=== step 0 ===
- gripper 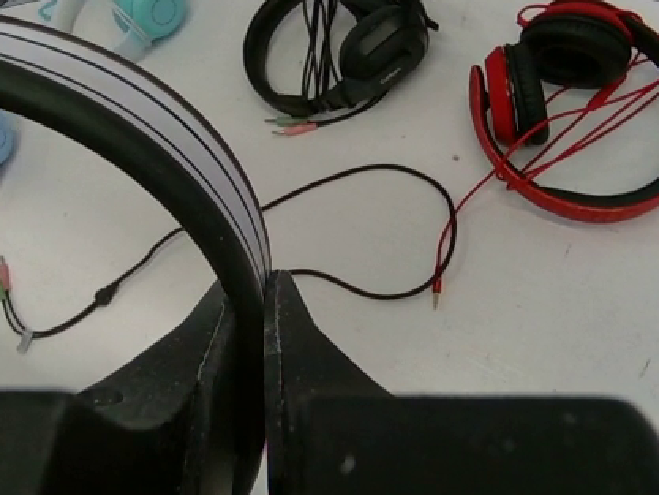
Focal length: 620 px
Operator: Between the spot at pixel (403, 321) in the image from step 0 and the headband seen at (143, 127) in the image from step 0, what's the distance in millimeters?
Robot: 450 mm
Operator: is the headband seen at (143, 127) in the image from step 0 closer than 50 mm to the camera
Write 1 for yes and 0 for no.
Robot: 0
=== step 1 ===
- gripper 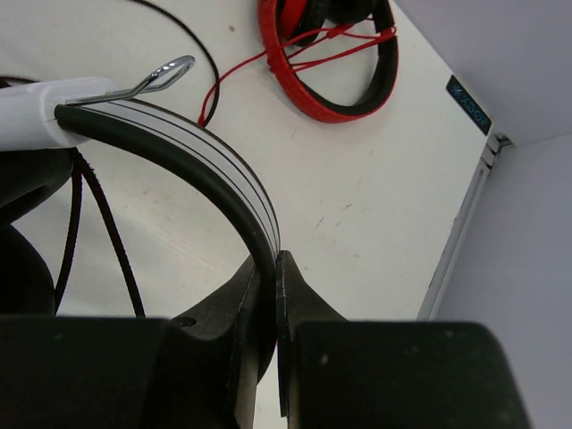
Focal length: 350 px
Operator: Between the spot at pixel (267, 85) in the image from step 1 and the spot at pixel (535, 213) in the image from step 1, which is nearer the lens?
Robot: the spot at pixel (267, 85) in the image from step 1
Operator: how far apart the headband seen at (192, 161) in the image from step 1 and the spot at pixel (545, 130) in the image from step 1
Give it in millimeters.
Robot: 626 mm
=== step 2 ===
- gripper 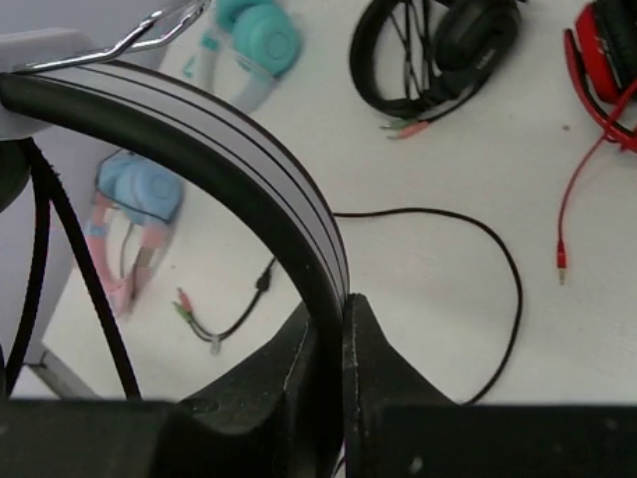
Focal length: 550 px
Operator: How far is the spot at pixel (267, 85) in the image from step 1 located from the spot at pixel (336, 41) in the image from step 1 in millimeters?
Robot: 117 mm
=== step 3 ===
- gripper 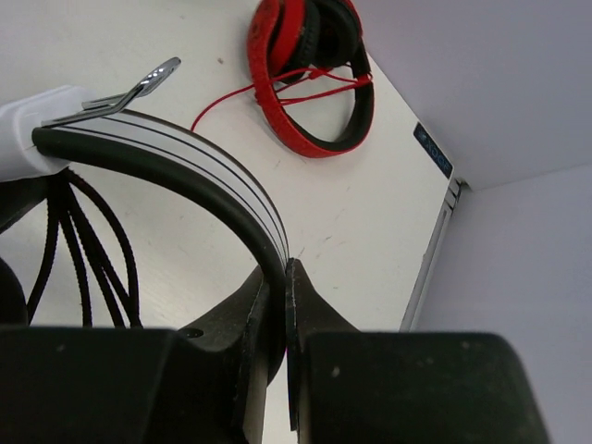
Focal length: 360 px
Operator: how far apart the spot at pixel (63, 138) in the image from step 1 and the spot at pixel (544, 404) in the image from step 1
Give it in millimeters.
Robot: 470 mm
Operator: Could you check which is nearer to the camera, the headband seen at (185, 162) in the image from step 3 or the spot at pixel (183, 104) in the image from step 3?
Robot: the headband seen at (185, 162) in the image from step 3
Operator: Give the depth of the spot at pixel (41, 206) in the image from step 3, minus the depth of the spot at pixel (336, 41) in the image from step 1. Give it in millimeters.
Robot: -148 mm
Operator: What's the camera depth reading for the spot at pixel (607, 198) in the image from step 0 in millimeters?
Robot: 490 mm
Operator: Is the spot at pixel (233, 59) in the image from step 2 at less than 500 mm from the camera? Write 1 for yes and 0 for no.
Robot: 0
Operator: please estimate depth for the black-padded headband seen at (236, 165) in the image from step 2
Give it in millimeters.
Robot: 99 mm
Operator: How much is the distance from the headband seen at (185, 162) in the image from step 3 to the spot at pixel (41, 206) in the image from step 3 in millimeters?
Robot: 246 mm
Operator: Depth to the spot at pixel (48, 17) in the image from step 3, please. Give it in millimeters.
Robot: 301 mm
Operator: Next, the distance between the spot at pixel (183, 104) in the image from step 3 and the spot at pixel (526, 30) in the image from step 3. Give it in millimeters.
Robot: 414 mm
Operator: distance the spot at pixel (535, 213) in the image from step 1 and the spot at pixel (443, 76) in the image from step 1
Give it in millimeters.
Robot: 236 mm
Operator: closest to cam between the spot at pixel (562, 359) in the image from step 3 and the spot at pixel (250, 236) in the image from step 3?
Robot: the spot at pixel (250, 236) in the image from step 3
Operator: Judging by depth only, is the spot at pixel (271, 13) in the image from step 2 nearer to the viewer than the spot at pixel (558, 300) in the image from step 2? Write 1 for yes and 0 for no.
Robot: 0
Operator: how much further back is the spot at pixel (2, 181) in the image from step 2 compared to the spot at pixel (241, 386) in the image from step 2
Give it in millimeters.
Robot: 58 mm
